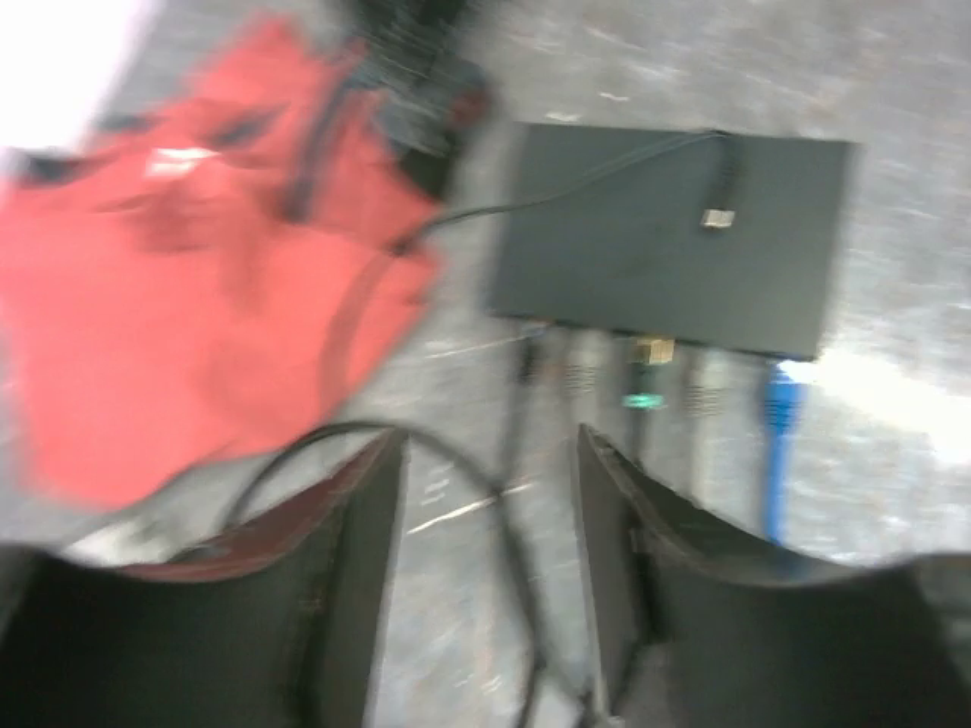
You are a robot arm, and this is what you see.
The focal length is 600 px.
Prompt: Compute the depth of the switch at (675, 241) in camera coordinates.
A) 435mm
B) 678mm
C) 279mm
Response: C) 279mm

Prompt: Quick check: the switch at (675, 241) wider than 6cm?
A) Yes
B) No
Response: A) Yes

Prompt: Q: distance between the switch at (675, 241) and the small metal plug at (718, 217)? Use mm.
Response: 22mm

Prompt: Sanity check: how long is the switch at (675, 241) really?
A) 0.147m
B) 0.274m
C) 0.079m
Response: A) 0.147m

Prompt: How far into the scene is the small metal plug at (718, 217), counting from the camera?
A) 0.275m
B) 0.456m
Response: A) 0.275m

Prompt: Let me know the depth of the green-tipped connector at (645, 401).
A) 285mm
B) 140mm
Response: A) 285mm

